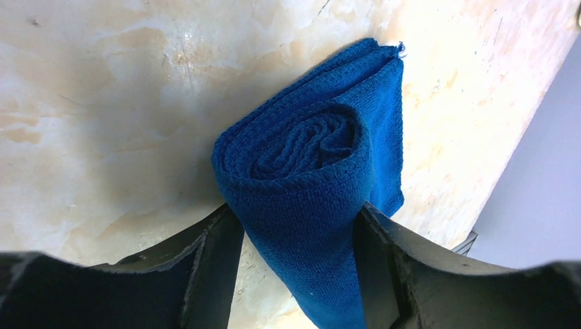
- the blue towel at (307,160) from gripper fingertips: 3 cm
